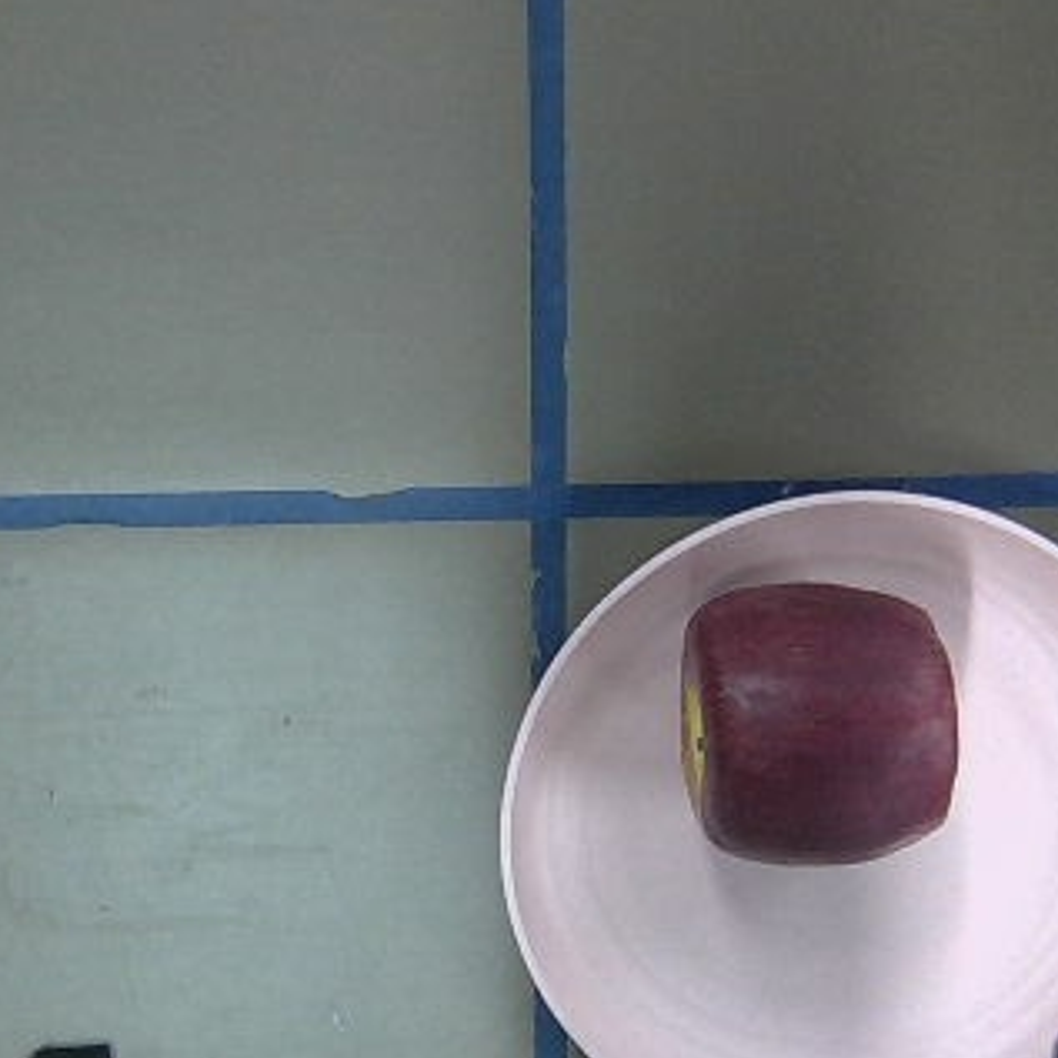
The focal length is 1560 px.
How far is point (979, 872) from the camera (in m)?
0.471
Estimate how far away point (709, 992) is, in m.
0.480
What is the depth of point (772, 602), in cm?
40.4
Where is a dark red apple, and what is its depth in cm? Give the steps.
Pixel: (822, 712)
Edges: (819, 585), (819, 862)
Size in the image = 862 - 585 = 277 px
True size: about 7.1 cm
Distance = focal length * true size / size in the image = 1560 * 7.1 / 277 = 40.0 cm
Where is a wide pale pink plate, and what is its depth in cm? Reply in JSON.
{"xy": [876, 1009], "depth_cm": 48.1}
